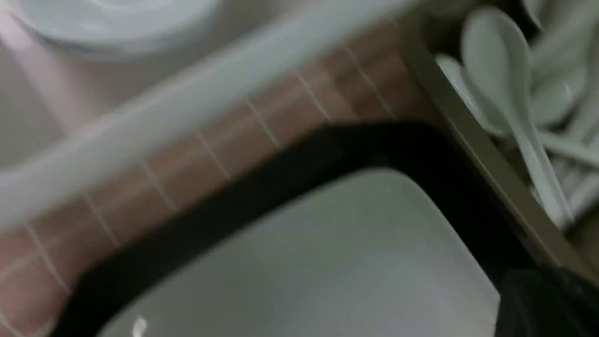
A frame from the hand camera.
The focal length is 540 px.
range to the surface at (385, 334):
13.1 inches
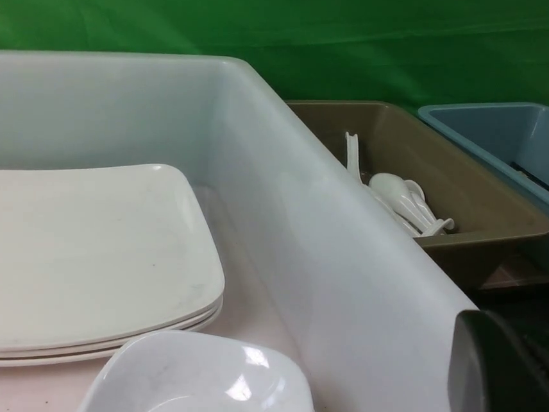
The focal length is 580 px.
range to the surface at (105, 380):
13.2 inches
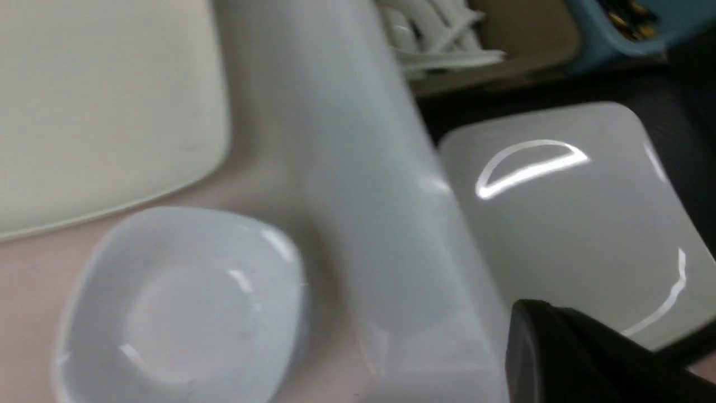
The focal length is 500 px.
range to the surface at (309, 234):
15.2 inches
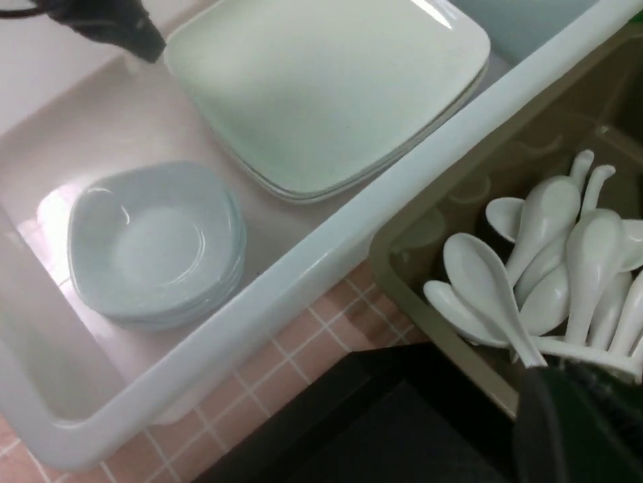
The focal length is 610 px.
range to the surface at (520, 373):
16.6 inches
